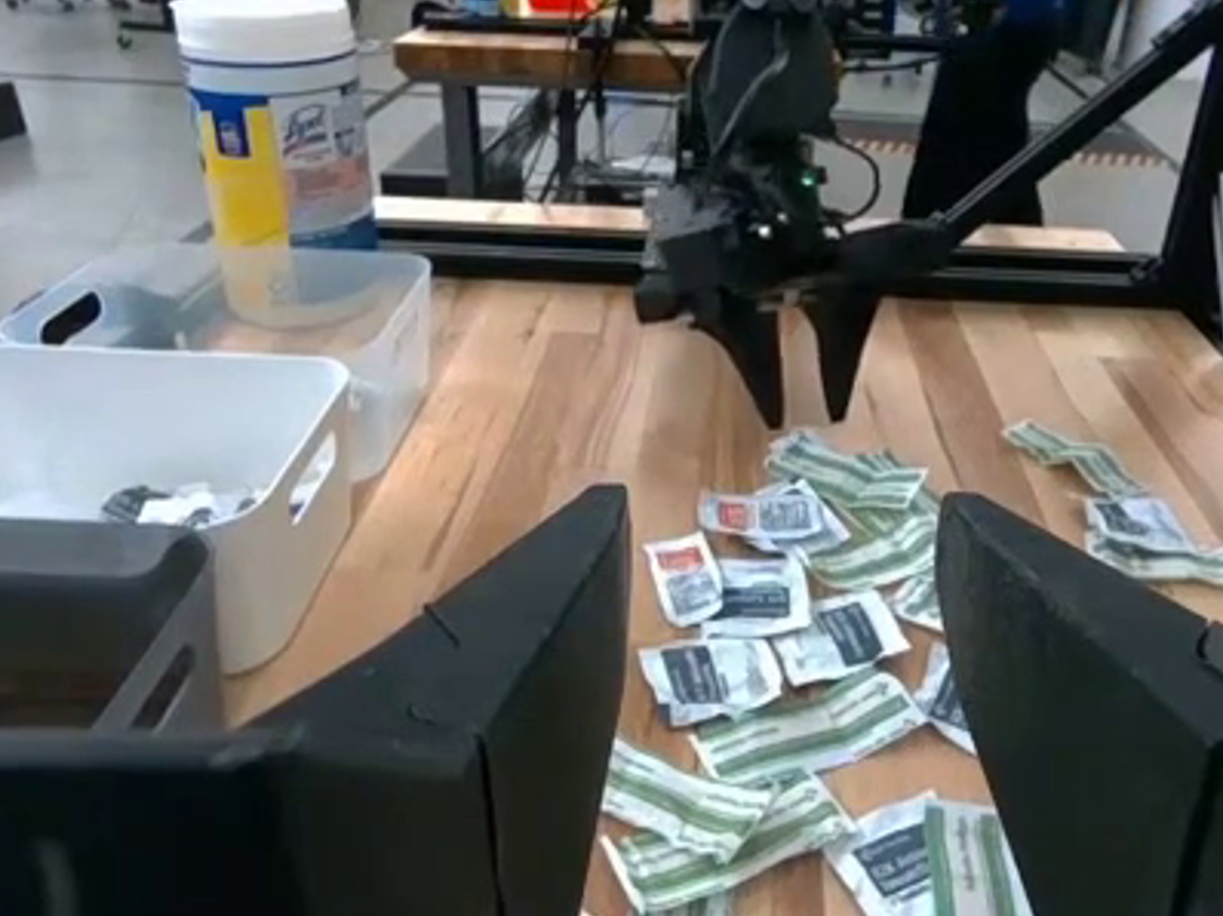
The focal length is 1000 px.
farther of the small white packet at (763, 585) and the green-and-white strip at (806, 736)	the small white packet
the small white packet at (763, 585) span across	3.9 centimeters
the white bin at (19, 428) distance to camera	48.7 centimeters
